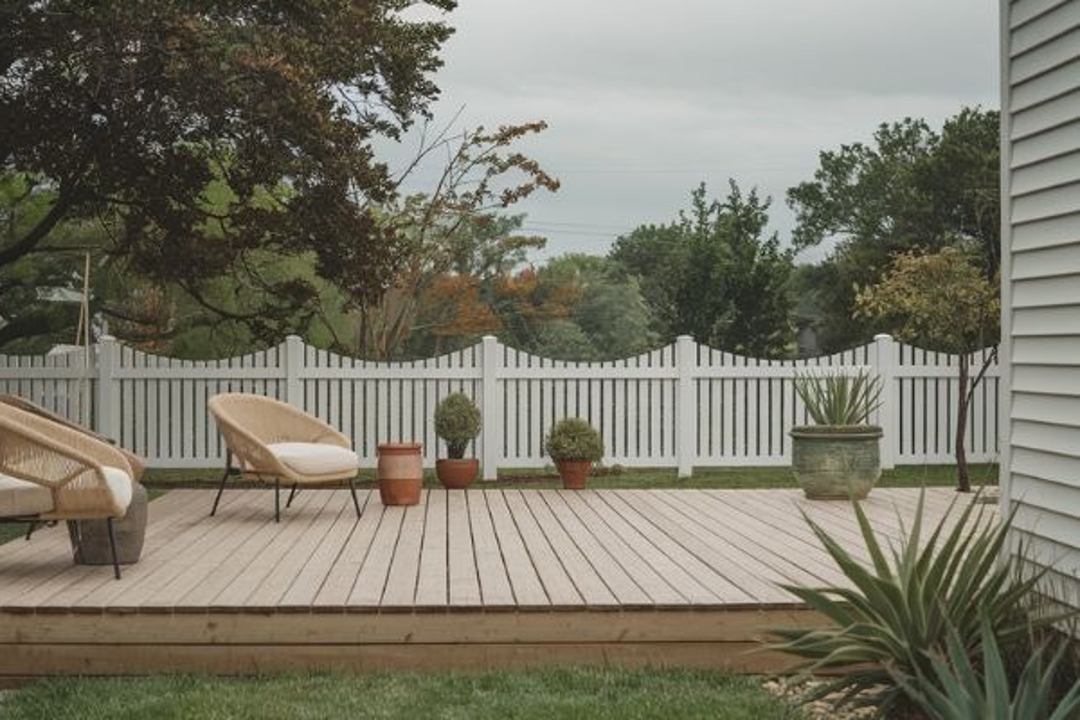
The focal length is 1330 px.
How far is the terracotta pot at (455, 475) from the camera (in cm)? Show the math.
Edges: (436, 473), (478, 473)
Physical size ≈ 32.1 cm
Size in pixels = 478 − 436 = 42 px
Distance = focal length × physical size ÷ size in pixels = 1330 × 32.1 ÷ 42 = 1016.5 cm
